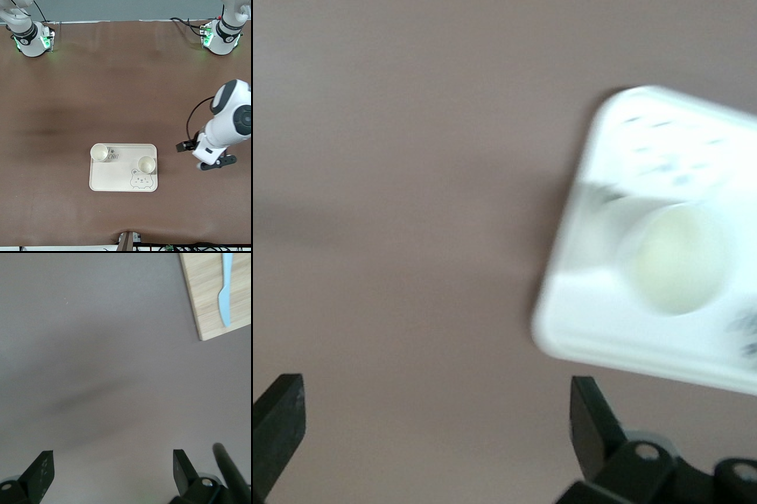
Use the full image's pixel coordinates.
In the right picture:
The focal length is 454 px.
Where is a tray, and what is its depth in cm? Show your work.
Location: (742, 282)
Edges: (679, 381), (730, 110)
Size in pixels = sqrt((730 - 679)**2 + (381 - 110)**2) = 276 px
Physical size ~ 23.2 cm
Distance from the camera = focal length * physical size / size in pixels = 454 * 23.2 / 276 = 38.2 cm
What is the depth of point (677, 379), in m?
0.400
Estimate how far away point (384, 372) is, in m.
0.371
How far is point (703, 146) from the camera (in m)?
0.350
